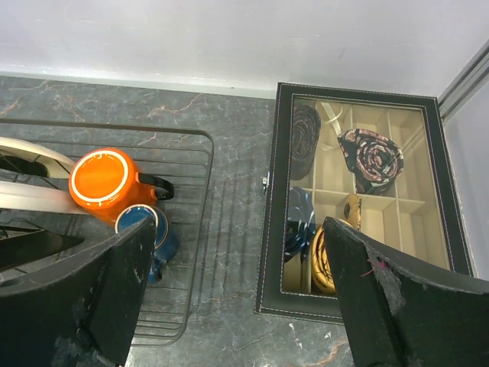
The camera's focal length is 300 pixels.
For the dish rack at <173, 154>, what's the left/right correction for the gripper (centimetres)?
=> Best guess: 11.3cm left.
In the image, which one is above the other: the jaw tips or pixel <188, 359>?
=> In the image, the jaw tips are above pixel <188, 359>.
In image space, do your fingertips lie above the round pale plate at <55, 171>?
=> No.
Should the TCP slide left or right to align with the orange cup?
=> Left, that's it.
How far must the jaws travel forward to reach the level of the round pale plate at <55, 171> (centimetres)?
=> 23.2cm in the pointing direction.
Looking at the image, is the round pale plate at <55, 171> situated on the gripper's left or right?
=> From what I can see, left.
